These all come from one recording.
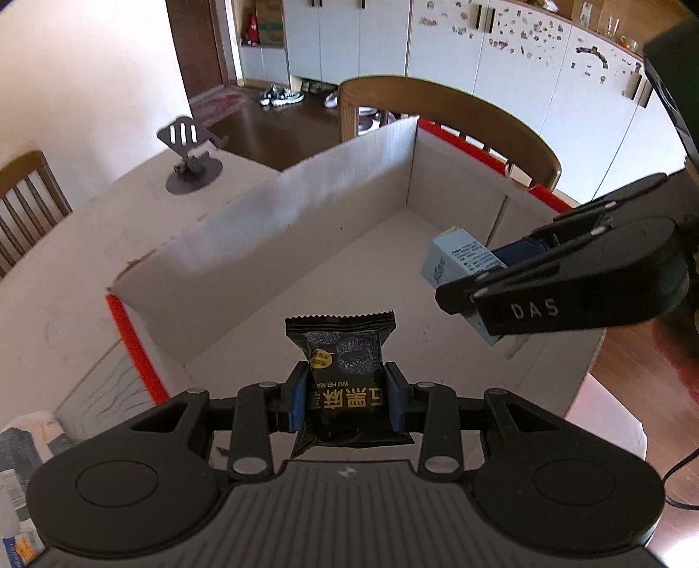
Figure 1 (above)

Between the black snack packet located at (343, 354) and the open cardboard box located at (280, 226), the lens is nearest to the black snack packet.
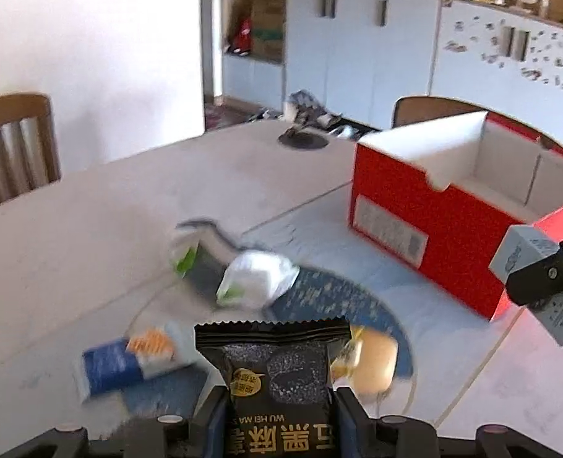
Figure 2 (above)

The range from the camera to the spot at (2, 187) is 111.3 centimetres.
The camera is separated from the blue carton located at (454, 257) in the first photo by 18.4 centimetres.
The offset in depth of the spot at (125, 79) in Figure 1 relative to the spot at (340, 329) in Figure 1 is 56.1 centimetres.
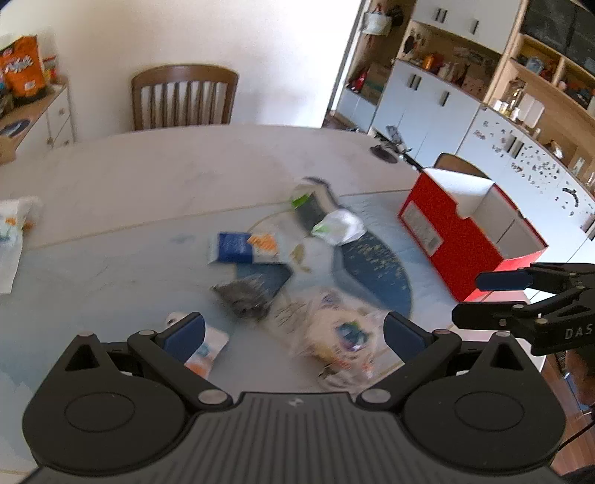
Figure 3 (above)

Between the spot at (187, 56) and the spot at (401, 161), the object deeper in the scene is the spot at (187, 56).
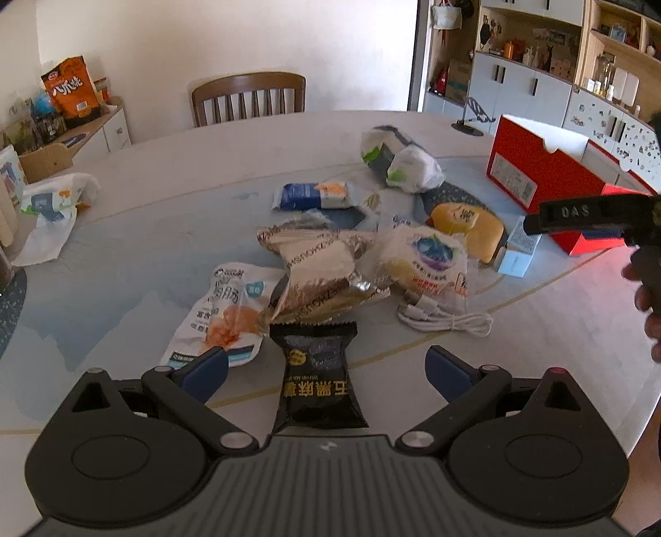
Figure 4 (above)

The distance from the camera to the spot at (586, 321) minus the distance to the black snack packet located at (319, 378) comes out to 6.1 centimetres.
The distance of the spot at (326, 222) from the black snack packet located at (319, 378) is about 15.1 centimetres.
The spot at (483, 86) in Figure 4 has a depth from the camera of 193.3 centimetres.
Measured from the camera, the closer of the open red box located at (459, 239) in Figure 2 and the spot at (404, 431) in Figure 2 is the spot at (404, 431) in Figure 2.
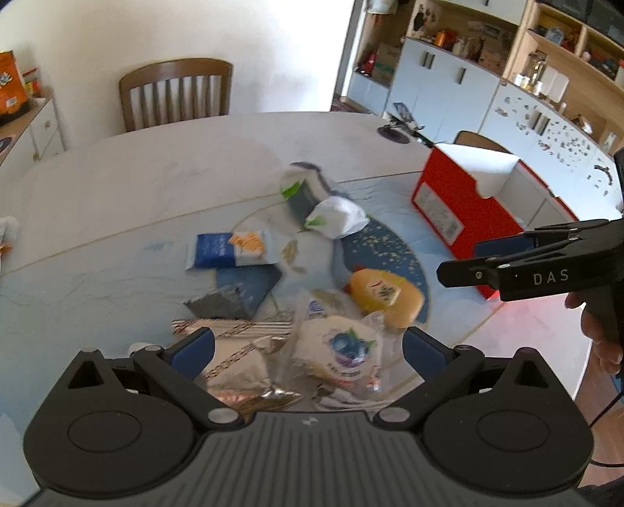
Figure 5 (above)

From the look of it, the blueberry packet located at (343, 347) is 22.3 centimetres from the camera.
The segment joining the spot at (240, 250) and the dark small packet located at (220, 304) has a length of 7.6 centimetres.
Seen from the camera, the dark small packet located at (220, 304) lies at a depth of 24.6 centimetres.
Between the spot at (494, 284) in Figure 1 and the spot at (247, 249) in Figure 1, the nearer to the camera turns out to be the spot at (494, 284) in Figure 1.
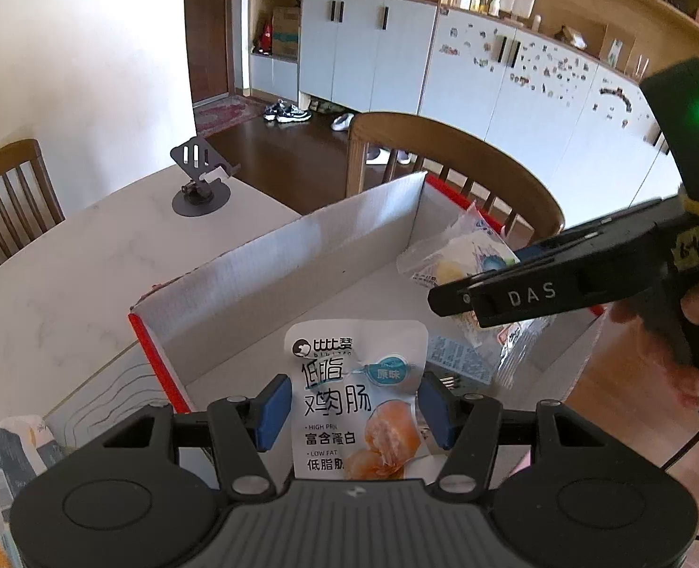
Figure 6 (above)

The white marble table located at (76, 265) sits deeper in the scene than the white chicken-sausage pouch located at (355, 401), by 20.5 centimetres.
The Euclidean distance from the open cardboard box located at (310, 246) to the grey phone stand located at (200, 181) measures 20.8 centimetres.
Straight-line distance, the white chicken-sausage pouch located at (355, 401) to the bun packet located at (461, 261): 10.5 centimetres.
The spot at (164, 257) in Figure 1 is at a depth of 17.2 centimetres.
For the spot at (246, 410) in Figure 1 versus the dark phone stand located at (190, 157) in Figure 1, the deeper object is the dark phone stand located at (190, 157) in Figure 1.
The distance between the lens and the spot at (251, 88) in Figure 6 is 262.3 centimetres.
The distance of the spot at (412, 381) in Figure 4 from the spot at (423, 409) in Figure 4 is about 2.2 centimetres.
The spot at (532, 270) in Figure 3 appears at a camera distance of 18.2 centimetres.
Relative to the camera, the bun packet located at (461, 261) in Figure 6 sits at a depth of 19.9 centimetres.
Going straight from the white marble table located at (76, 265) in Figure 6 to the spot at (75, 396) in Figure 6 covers 18.7 centimetres.
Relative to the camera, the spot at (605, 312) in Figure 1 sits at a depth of 7.4 centimetres.
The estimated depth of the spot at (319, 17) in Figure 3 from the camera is 96.2 centimetres.
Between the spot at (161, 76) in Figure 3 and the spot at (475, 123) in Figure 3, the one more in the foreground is the spot at (161, 76) in Figure 3.
